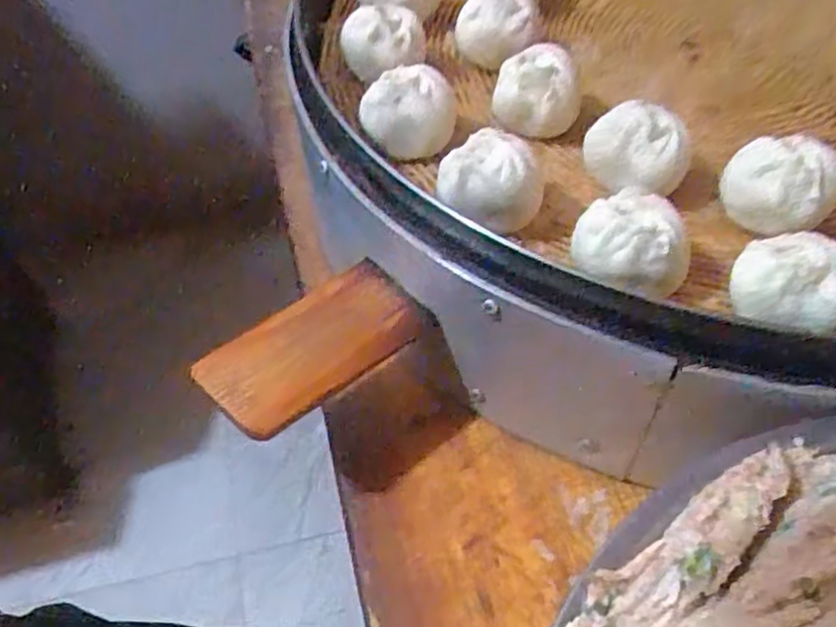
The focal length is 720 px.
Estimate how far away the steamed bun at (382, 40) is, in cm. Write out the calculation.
Opposite edges: (339, 44), (426, 44)
Actual size ≈ 4.3 cm
Size in pixels = 426 - 339 = 87 px
Depth = focal length * actual size / size in pixels = 720 * 4.3 / 87 = 35.6 cm
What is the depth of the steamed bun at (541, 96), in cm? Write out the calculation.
Opposite edges: (539, 43), (539, 139)
Actual size ≈ 4.3 cm
Size in pixels = 139 - 43 = 96 px
Depth = focal length * actual size / size in pixels = 720 * 4.3 / 96 = 32.2 cm
